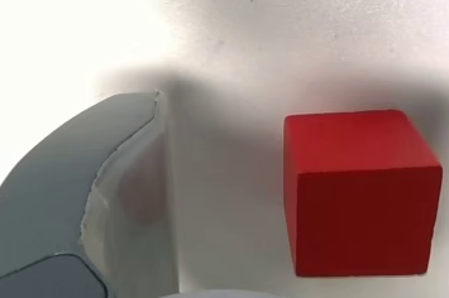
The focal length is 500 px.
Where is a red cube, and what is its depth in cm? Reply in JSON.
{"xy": [362, 172], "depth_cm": 13.8}
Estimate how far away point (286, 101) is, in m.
0.172
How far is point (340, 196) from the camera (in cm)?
14.1
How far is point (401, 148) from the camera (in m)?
0.145
